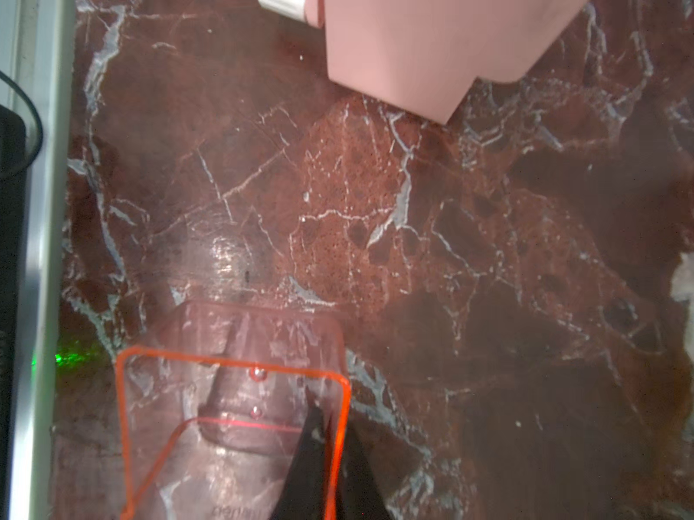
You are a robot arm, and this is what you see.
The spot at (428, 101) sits 11 cm from the camera.
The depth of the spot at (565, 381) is 12 cm.
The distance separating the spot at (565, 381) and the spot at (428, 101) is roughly 11 cm.
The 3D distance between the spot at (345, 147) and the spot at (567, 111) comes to 9 cm.
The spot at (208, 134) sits 12 cm from the camera.
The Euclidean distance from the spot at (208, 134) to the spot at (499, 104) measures 12 cm.
